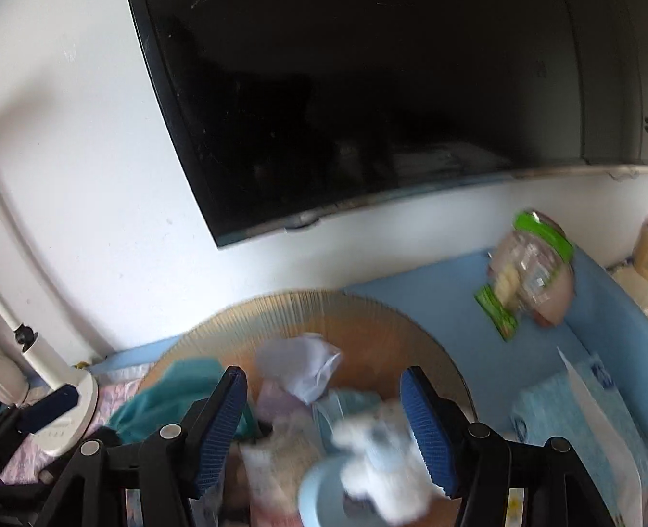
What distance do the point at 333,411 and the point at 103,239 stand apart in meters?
0.316

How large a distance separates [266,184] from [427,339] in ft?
0.507

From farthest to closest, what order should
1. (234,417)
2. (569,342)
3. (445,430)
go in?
(569,342) > (234,417) > (445,430)

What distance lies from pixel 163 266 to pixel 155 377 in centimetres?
14.5

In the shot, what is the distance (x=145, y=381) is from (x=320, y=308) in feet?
0.575

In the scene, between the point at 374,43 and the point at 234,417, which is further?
the point at 374,43

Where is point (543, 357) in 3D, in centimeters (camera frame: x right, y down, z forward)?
(22.7, 8.9, 23.2)

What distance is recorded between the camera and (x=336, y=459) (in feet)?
0.503

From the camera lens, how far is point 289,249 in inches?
13.43

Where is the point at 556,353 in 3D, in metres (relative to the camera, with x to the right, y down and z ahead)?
(0.245, 0.087, 0.230)

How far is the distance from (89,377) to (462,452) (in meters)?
0.482

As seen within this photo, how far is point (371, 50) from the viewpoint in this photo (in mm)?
150

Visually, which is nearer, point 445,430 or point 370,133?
point 445,430

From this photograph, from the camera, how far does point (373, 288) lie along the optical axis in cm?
37.5

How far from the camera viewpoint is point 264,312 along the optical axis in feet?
0.878

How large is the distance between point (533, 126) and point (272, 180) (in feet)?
0.722

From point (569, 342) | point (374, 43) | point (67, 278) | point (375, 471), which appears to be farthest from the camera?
point (67, 278)

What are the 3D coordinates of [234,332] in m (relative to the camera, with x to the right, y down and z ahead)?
(-0.084, 0.064, 0.265)

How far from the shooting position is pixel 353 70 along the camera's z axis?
15.7cm

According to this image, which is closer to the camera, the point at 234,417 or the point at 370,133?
the point at 234,417

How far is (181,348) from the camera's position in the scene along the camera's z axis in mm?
245

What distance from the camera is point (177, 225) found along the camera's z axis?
0.297 metres

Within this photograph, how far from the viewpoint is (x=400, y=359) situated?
0.212 m
